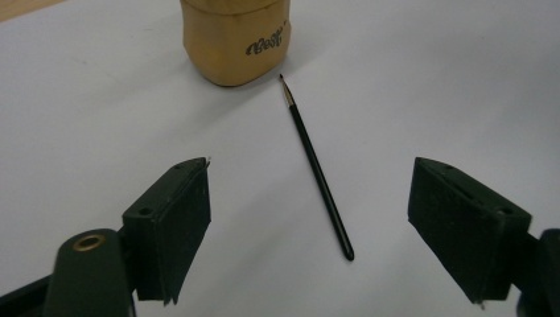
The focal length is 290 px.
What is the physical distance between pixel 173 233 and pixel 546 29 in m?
0.38

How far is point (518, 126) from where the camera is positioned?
8.45 inches

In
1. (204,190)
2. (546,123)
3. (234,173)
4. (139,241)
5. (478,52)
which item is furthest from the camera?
(478,52)

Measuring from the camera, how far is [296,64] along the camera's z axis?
24.4cm

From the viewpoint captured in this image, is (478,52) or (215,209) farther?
(478,52)

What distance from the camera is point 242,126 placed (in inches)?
8.16

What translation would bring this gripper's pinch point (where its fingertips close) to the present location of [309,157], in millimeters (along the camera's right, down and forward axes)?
(10, -8, 78)

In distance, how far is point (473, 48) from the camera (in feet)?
0.86

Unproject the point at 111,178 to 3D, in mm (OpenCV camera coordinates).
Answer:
(-107, 13, 182)

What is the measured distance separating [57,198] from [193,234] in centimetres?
14.1

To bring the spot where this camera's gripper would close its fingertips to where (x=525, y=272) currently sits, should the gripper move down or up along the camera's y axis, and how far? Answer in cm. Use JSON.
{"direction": "down", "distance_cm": 1.9}

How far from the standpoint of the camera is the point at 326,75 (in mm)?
237

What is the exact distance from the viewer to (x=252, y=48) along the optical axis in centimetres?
20.1

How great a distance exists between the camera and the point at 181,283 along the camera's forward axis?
0.256ft

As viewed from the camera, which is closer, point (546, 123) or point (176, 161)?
point (176, 161)

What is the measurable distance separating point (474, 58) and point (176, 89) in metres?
0.26

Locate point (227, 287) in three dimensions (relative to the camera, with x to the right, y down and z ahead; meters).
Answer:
(-0.028, 0.068, 0.150)

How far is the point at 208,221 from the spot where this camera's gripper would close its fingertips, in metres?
0.04

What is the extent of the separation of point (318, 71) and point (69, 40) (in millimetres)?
222

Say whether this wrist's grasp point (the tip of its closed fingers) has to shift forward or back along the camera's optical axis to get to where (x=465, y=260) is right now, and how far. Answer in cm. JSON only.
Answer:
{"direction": "back", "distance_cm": 3.9}

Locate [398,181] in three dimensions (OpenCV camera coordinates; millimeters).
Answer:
(77, 15, 187)

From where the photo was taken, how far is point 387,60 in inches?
9.86

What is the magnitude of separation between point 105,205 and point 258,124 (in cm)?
11.0

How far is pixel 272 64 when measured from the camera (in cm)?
22.5

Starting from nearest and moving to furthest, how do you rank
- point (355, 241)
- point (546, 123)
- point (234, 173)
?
point (355, 241)
point (234, 173)
point (546, 123)

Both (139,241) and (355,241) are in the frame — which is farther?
(355,241)

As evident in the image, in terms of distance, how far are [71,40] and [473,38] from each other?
1.212 feet
